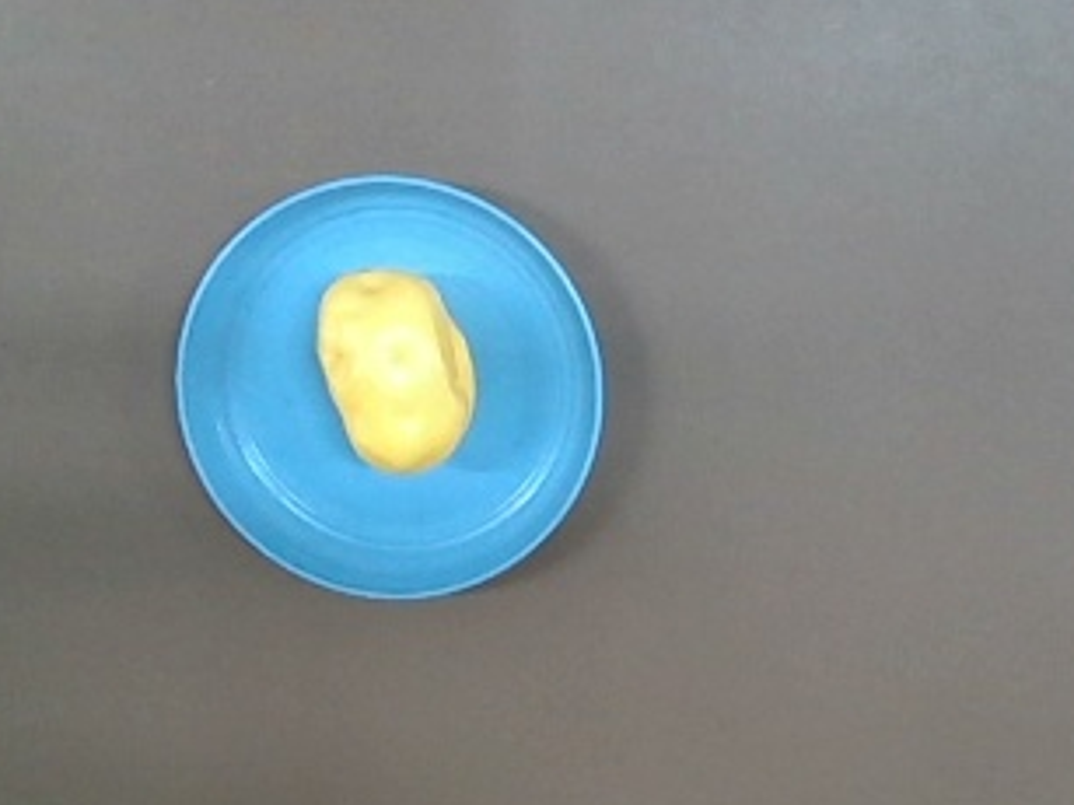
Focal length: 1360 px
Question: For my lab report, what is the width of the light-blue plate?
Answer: 19.9 cm, roughly.

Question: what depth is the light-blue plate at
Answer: Around 64.9 cm.

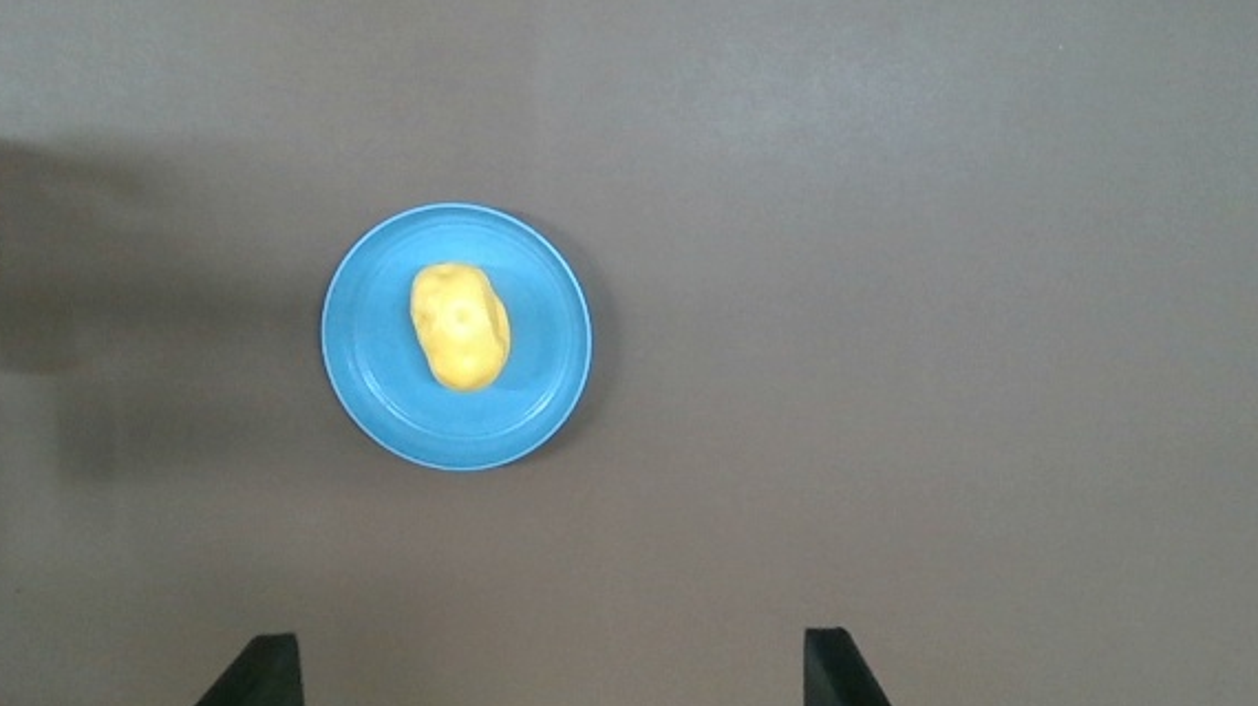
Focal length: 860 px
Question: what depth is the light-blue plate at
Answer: Around 64.7 cm.

